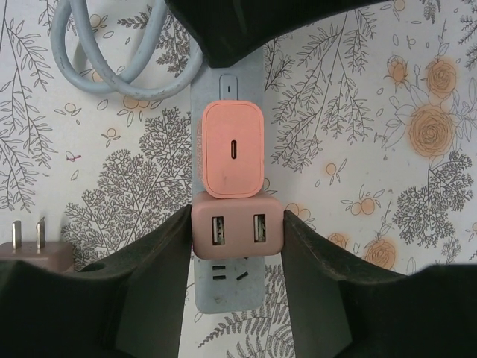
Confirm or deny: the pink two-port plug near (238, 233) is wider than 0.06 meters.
no
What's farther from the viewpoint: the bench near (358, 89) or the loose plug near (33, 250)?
the bench
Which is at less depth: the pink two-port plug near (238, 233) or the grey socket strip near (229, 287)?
the pink two-port plug
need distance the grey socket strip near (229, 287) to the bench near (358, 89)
166 millimeters
